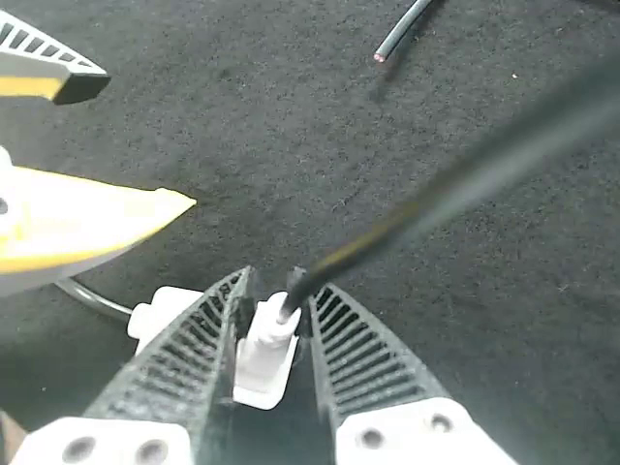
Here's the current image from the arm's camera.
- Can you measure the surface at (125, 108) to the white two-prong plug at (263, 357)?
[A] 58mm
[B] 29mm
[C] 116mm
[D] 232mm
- C
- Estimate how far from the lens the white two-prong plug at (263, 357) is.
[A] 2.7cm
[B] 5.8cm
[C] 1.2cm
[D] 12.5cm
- D
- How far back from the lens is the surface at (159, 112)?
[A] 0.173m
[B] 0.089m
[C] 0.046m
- A
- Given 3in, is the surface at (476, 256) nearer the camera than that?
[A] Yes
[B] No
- B
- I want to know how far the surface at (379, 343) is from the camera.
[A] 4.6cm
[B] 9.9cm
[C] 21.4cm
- B
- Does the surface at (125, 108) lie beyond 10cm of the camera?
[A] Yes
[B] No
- A
